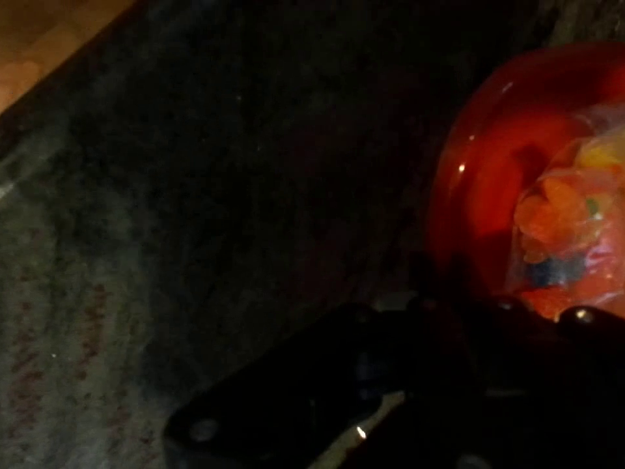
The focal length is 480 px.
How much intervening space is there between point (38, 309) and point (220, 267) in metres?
0.066

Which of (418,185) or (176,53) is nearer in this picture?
(176,53)

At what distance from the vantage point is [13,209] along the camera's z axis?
0.168 metres

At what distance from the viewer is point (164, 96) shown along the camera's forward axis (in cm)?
18.1

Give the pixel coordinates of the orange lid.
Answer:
(489, 195)

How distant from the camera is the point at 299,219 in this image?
0.722 ft

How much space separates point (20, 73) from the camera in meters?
0.160

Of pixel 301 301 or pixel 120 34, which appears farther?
pixel 301 301

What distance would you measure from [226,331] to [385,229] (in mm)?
94

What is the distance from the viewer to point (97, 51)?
16.8cm

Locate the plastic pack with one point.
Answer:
(581,221)

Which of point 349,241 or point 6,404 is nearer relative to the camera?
point 6,404

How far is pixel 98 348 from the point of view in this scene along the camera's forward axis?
0.632 feet

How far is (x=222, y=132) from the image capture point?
0.194 m

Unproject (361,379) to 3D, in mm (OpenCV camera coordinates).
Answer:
(13, 37, 122)

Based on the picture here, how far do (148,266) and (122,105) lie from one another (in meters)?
0.061

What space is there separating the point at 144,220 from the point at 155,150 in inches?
1.06

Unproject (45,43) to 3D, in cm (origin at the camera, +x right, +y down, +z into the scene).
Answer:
(-8.6, -6.2, 16.1)

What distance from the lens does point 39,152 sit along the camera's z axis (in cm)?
16.8
